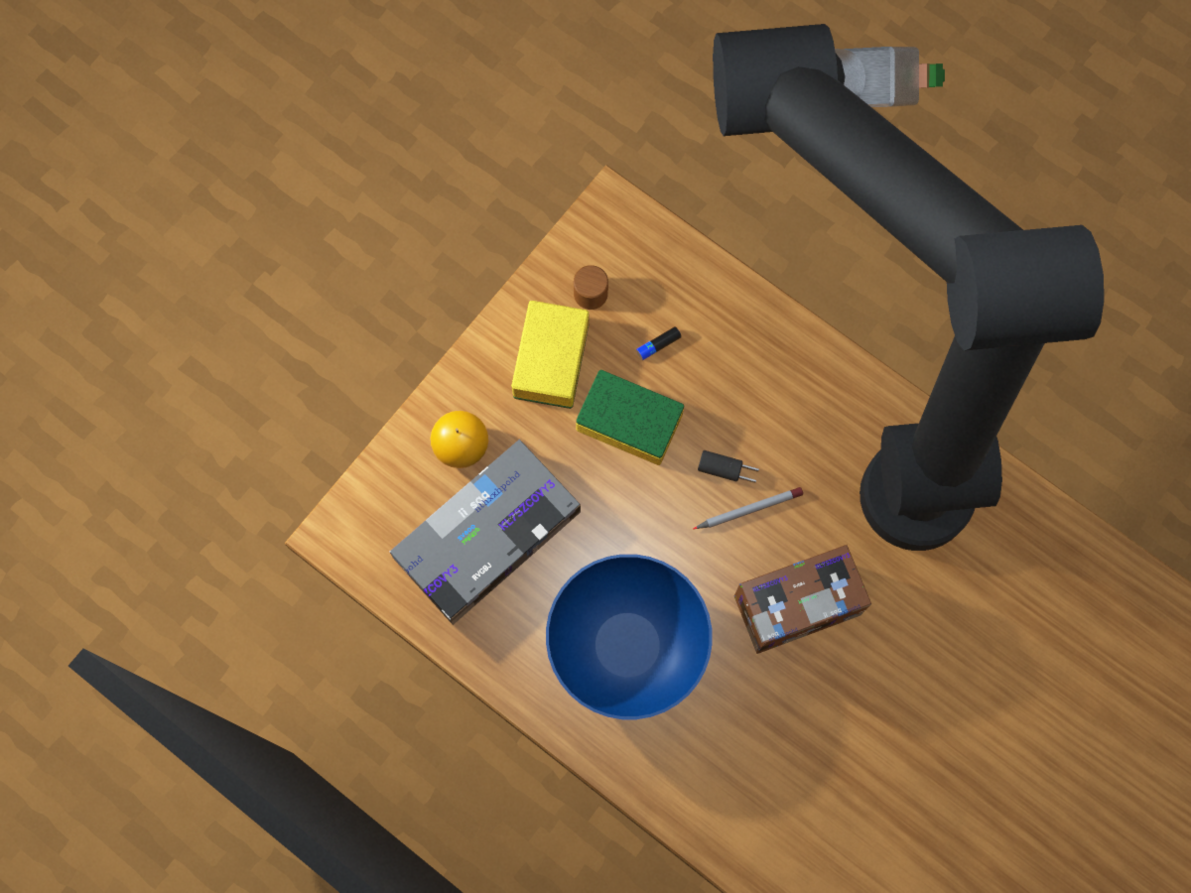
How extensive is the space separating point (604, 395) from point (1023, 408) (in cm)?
112.9

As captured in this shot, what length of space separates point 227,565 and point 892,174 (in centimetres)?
152.0

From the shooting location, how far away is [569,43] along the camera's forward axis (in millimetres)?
2790

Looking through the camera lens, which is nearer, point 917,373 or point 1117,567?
point 1117,567

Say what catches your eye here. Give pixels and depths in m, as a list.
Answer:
- pen [750,508]: 1.712 m
- box [802,598]: 1.624 m

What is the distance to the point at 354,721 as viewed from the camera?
247.7cm

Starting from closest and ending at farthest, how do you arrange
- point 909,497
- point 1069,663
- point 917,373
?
point 909,497 → point 1069,663 → point 917,373

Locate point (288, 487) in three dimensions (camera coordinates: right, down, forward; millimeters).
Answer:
(-488, 65, 2576)

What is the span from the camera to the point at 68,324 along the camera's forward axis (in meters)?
2.647

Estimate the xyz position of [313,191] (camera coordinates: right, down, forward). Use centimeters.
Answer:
(-47.2, -42.6, 271.3)

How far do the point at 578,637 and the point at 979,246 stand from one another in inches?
24.95

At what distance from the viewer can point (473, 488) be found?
5.533 ft

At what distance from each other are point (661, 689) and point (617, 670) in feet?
0.165

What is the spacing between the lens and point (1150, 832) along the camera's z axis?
1.633m

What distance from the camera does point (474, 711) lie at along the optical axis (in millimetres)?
2482

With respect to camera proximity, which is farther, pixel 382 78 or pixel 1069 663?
pixel 382 78

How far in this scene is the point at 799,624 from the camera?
1.617m

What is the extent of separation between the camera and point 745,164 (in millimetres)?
2730
